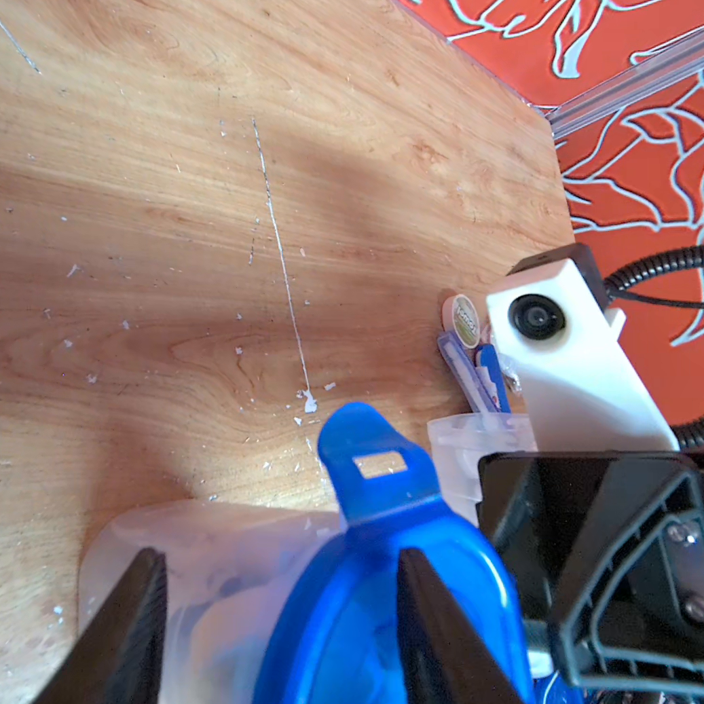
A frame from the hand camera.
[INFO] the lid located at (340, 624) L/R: right
